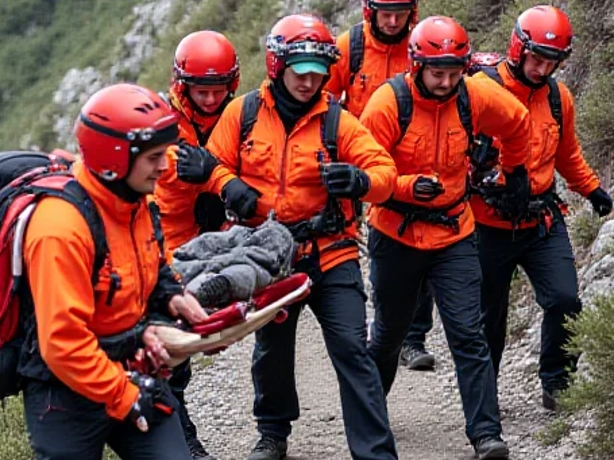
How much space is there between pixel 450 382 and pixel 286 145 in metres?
3.26

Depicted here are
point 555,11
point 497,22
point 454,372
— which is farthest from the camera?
point 497,22

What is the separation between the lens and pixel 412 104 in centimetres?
719

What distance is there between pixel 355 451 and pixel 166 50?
20737 mm

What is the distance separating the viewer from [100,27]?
4049 centimetres

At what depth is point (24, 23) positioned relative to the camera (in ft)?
145

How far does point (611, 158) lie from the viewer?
1038 centimetres

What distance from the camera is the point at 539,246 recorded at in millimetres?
7961

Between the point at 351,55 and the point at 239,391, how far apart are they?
10.1ft

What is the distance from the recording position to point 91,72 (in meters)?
34.5

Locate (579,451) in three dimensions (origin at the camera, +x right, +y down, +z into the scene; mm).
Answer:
(1609, 1305, 6858)

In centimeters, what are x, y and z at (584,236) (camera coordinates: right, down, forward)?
(238, 6, 989)

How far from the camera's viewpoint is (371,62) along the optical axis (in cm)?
893

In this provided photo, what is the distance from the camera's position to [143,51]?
30829mm

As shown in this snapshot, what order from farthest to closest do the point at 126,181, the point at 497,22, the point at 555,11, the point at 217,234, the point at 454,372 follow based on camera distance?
the point at 497,22, the point at 454,372, the point at 555,11, the point at 217,234, the point at 126,181

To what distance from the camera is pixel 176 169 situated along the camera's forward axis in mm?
7090

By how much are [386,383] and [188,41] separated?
2.69 meters

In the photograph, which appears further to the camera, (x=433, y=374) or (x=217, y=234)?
(x=433, y=374)

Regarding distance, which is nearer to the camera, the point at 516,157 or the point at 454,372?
the point at 516,157

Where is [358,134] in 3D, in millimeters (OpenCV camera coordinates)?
(305, -570, 6835)

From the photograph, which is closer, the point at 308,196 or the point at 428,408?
the point at 308,196

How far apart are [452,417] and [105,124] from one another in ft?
14.2

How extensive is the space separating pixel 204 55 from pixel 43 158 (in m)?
2.07
